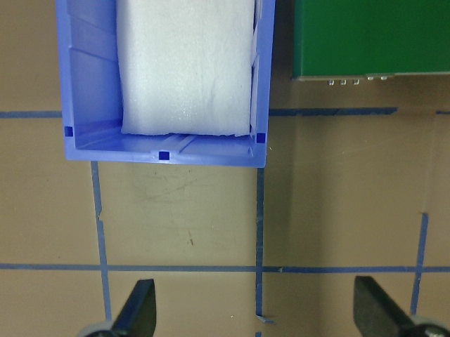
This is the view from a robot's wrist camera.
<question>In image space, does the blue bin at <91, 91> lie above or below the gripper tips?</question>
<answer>Above</answer>
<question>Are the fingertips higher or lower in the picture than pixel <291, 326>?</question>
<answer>Higher</answer>
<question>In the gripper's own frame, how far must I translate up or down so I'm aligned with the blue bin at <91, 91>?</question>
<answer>Up 12.0 cm</answer>
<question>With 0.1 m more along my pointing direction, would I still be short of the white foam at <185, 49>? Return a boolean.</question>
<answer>True</answer>
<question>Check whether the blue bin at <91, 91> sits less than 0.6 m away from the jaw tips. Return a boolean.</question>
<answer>True</answer>
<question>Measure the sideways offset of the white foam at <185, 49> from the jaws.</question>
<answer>Left 6.6 cm</answer>
